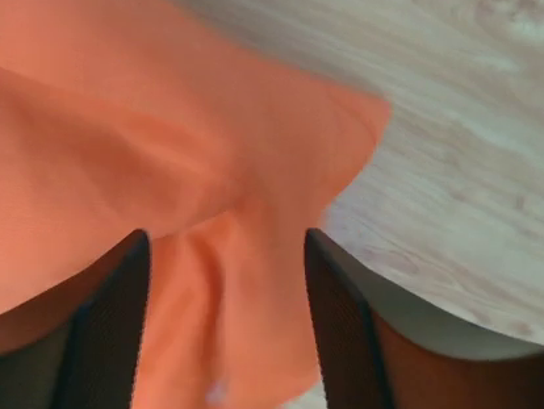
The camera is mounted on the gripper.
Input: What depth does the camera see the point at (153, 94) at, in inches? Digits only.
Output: 11.0
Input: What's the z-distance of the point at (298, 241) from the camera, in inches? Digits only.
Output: 12.3
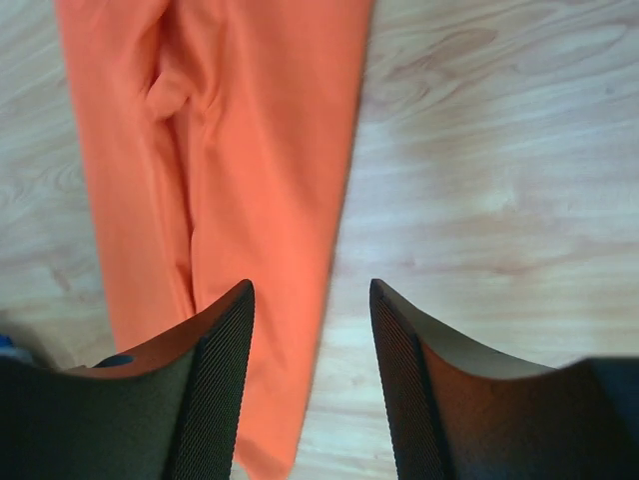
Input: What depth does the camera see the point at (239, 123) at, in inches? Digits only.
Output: 9.8
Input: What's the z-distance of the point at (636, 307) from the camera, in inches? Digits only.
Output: 8.2
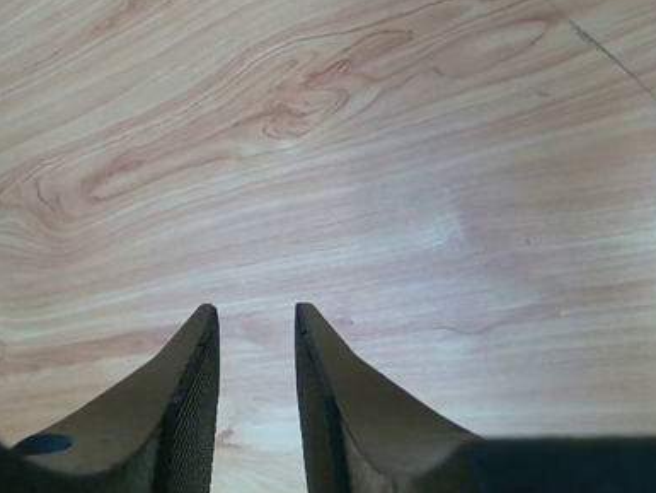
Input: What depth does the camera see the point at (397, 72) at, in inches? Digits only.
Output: 11.0
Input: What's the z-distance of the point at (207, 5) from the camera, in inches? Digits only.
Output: 12.2
